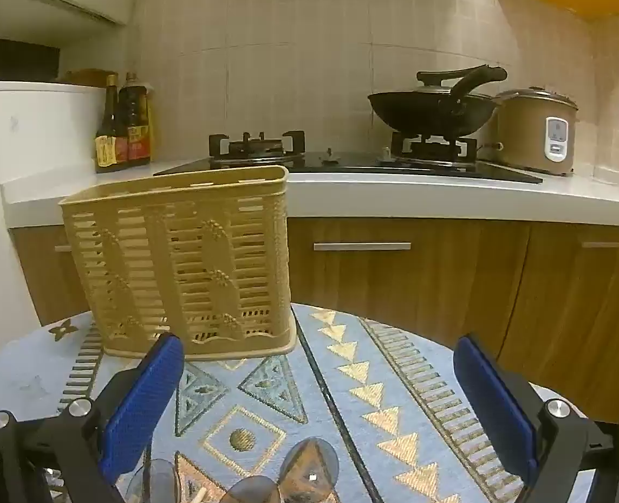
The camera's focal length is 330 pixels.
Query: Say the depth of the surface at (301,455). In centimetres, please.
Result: 18.1 cm
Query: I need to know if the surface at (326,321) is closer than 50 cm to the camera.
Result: yep
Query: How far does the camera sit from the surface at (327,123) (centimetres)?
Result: 98.0 cm
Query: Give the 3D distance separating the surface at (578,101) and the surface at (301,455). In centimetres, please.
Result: 146.2 cm
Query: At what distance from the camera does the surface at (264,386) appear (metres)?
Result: 0.241 m
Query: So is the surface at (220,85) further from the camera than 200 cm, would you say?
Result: nope
